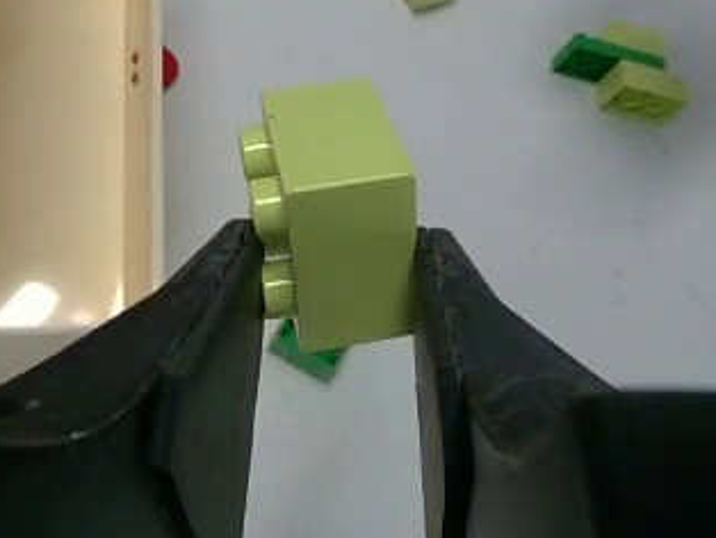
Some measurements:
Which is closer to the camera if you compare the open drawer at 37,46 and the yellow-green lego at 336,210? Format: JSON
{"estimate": "yellow-green lego"}
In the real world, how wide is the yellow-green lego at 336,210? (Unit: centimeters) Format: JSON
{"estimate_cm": 2.4}
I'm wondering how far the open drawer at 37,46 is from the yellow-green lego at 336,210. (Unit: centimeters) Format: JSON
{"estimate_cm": 27.3}
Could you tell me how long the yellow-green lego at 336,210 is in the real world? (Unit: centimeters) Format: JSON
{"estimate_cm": 4.2}
